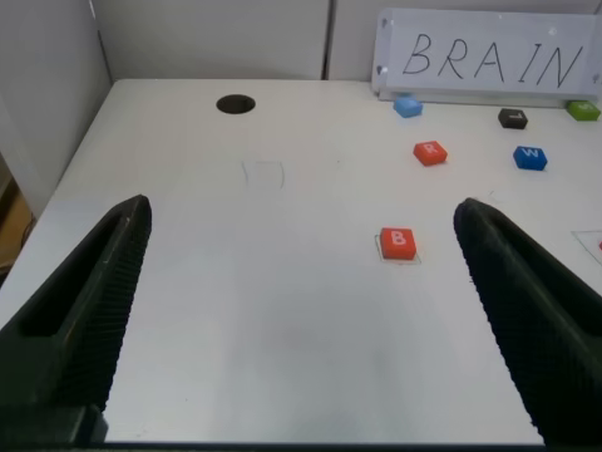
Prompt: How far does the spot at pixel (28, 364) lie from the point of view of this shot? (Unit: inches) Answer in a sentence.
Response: The distance from the camera to the spot at pixel (28, 364) is 2.6 inches.

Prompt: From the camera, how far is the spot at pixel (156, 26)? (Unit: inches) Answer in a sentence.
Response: The camera is separated from the spot at pixel (156, 26) by 23.6 inches.

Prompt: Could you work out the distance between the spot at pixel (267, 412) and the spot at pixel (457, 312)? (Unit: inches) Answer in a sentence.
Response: From the spot at pixel (267, 412) to the spot at pixel (457, 312) it is 7.5 inches.

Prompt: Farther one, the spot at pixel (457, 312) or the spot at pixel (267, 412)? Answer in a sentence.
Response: Of the spot at pixel (457, 312) and the spot at pixel (267, 412), the more remote from the camera is the spot at pixel (457, 312).

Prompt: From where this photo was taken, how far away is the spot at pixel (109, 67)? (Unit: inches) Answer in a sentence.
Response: From the viewpoint of this photo, the spot at pixel (109, 67) is 25.1 inches away.

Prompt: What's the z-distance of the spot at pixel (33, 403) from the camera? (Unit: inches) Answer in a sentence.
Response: The z-distance from the camera to the spot at pixel (33, 403) is 2.4 inches.

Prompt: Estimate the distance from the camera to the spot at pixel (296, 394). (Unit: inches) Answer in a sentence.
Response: The range from the camera to the spot at pixel (296, 394) is 12.0 inches.

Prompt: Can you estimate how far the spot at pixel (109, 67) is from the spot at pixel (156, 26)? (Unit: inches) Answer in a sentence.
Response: Taking depth into account, the spot at pixel (156, 26) and the spot at pixel (109, 67) are 4.3 inches apart.

